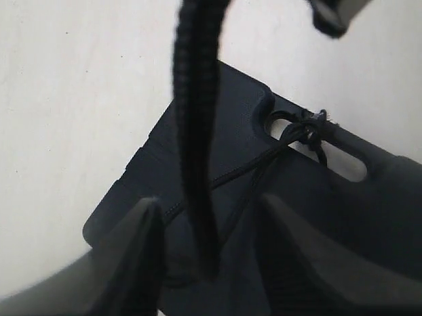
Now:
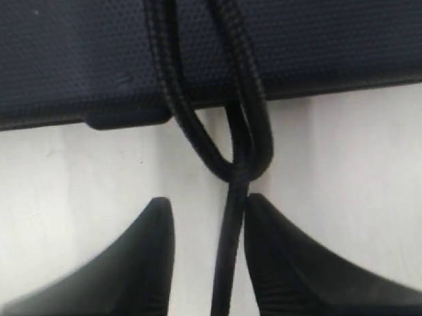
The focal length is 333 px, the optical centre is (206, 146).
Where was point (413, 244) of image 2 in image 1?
out of view
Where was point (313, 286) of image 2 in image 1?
on the gripper
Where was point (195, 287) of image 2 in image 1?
out of view
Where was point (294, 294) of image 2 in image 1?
on the gripper
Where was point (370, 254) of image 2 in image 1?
out of view
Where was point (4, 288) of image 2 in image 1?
out of view
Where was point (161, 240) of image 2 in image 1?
on the gripper
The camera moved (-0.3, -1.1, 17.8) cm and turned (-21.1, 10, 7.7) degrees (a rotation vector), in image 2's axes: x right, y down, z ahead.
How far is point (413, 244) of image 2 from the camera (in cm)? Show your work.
In image 1: out of view, so can't triangulate
Depth ≈ 15.9 cm
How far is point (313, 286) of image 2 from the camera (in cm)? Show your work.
In image 1: it moves with the camera, so can't triangulate
Depth ≈ 6.0 cm
